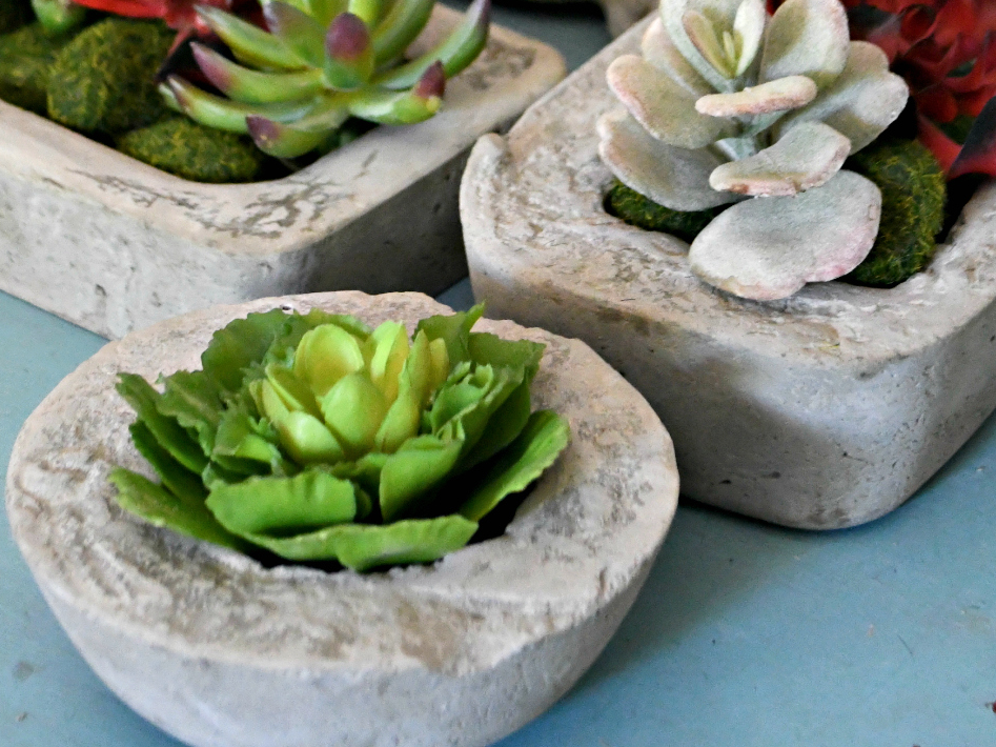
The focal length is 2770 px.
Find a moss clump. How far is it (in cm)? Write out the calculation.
Pixel: (900, 210)
Edges: (893, 286), (908, 140)
Size in pixels = sqrt((908 - 893)**2 + (286 - 140)**2) = 147 px
Real size ~ 3.3 cm
Depth = focal length * real size / size in pixels = 2770 * 3.3 / 147 = 62.2 cm
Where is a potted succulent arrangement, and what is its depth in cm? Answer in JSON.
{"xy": [144, 91], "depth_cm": 68.8}
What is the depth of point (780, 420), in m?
0.60
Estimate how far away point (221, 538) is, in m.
0.55
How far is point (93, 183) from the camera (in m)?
0.65
